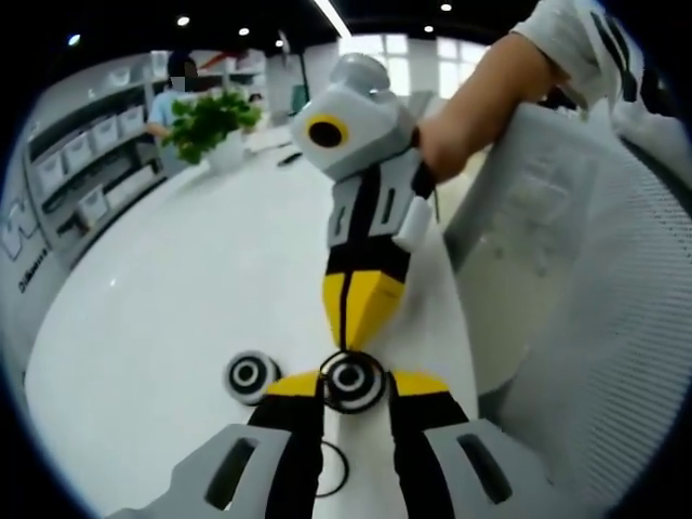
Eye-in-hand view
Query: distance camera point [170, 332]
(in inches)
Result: About 7.3 in
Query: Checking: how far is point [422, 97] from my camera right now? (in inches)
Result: About 27.5 in
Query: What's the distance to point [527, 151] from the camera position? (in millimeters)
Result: About 156 mm
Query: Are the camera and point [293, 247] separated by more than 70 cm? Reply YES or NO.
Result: NO
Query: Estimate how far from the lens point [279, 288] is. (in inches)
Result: About 8.8 in
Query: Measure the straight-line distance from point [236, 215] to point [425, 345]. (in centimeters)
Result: About 35.9 cm
